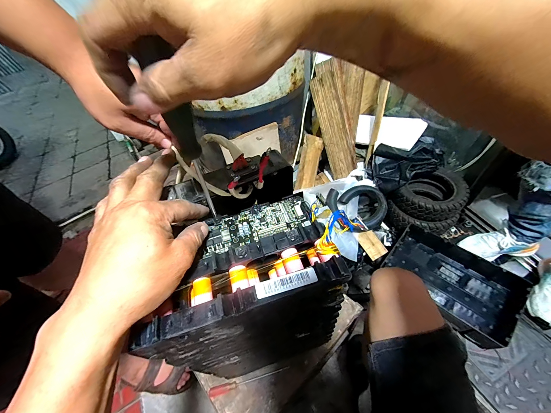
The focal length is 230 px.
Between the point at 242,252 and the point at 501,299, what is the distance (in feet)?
3.233

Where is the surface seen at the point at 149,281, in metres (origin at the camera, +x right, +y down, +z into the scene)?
(-0.100, 0.059, 0.186)

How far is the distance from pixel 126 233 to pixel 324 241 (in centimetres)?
18.5

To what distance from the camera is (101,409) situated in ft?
0.560

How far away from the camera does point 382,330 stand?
1.547ft

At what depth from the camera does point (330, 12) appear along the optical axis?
119 millimetres

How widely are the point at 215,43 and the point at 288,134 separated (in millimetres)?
887

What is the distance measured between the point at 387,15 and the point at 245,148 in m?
0.818

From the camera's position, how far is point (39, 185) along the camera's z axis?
1.520 meters

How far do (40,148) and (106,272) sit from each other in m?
2.610

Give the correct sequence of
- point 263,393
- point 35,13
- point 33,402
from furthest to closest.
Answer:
point 263,393 → point 35,13 → point 33,402

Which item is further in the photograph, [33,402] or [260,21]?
[33,402]

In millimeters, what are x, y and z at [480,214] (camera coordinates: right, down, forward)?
(862, 36, 981)

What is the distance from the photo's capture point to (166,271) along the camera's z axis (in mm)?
198

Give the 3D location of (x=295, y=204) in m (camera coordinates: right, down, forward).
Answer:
(0.027, -0.003, 0.311)

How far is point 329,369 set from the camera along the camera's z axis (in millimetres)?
766

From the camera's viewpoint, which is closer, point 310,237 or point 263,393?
point 310,237

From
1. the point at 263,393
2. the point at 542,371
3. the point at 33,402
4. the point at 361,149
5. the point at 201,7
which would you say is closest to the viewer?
the point at 201,7

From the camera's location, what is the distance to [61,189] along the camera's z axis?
1.492m

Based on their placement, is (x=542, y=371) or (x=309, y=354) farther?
(x=542, y=371)

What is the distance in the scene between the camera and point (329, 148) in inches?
40.42

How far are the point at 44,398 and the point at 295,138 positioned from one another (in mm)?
1014

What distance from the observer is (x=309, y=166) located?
103.8 centimetres
